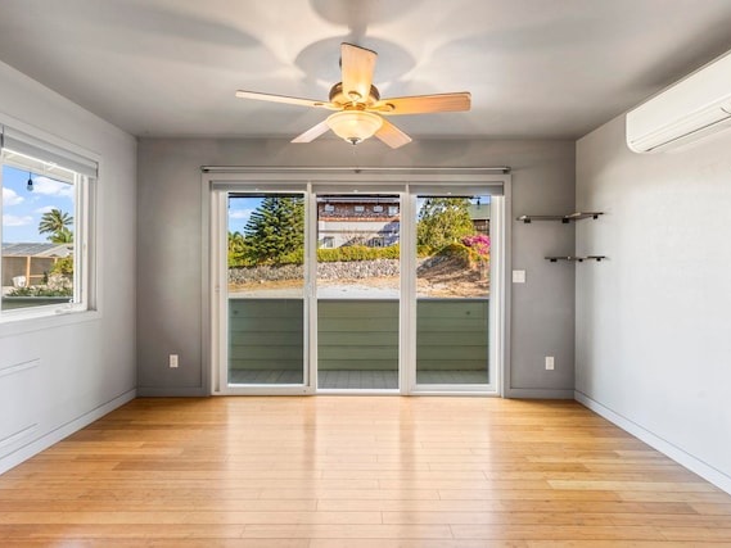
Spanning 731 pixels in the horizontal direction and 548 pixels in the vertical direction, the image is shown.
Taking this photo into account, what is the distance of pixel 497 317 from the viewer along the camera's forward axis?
3967 mm

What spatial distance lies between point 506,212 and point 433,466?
2340mm

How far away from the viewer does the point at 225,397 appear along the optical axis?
385 cm

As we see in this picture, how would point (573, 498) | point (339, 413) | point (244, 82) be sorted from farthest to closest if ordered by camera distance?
point (339, 413) → point (244, 82) → point (573, 498)

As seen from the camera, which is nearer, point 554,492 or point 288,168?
point 554,492

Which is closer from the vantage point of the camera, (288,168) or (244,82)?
(244,82)

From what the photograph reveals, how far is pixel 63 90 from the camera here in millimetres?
2792

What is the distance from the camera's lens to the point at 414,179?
385 centimetres

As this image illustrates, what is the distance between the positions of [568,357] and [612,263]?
100 cm

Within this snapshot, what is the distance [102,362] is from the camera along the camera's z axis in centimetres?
335

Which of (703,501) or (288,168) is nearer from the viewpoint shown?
(703,501)

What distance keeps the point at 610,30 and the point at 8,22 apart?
115 inches

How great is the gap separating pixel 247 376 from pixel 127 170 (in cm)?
213

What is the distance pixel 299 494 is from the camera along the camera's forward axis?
88.3 inches

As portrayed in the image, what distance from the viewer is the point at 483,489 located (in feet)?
7.62

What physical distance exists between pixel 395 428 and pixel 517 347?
1451 mm

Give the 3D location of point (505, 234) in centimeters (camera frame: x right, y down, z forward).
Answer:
(127, -36, 389)

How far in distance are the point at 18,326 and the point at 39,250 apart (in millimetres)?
587

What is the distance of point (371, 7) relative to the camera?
1.90 meters

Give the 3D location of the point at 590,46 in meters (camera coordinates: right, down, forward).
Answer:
(1.19, -1.21, 2.28)

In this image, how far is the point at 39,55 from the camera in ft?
7.67

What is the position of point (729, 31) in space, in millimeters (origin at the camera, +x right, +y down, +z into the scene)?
(1795, -1200, 2131)

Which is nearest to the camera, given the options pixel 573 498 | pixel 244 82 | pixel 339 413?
pixel 573 498
